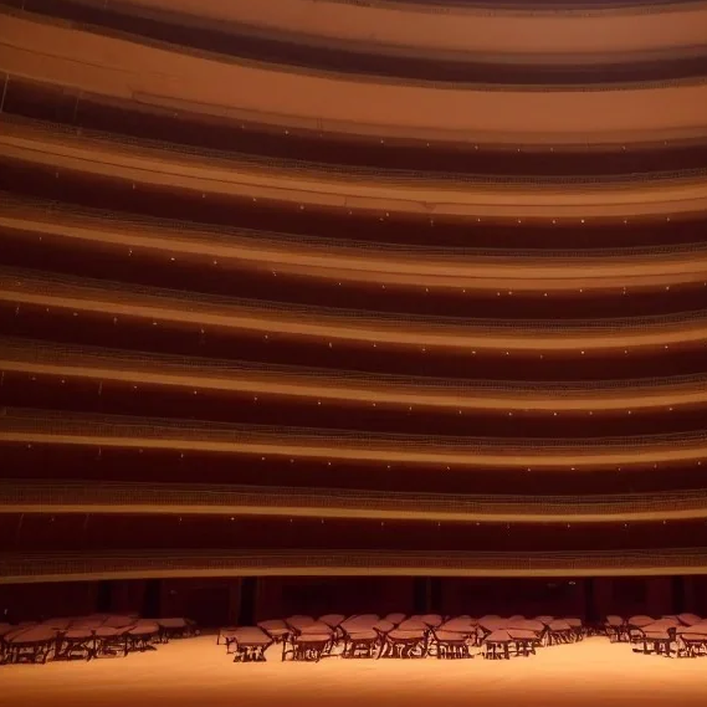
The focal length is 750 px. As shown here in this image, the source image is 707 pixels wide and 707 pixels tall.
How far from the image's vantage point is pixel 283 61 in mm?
11974

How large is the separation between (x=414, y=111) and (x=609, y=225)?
4663 mm

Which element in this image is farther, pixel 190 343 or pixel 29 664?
pixel 190 343

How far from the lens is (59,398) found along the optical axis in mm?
12606

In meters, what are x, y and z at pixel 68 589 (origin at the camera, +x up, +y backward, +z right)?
(-4.02, -12.80, -4.86)

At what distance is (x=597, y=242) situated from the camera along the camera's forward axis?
14.3m

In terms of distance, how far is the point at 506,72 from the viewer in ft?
40.8

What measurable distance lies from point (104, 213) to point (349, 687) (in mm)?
7790

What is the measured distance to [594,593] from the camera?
14.3 meters

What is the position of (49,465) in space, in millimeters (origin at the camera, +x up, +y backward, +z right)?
(-1867, -12455, -5107)

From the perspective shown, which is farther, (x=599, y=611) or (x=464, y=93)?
(x=599, y=611)

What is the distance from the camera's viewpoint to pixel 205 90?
38.5 feet

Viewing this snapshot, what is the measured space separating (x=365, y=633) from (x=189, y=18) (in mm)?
10058

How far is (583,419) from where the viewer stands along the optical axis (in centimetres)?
1448

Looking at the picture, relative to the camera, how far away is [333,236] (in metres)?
13.8

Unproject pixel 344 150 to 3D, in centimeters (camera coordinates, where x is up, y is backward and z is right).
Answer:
(369, -1338, -16)

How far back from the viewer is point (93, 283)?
11.6m

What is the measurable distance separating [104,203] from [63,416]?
146 inches

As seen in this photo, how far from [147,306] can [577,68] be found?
8.21 metres

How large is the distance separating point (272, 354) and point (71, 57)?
237 inches
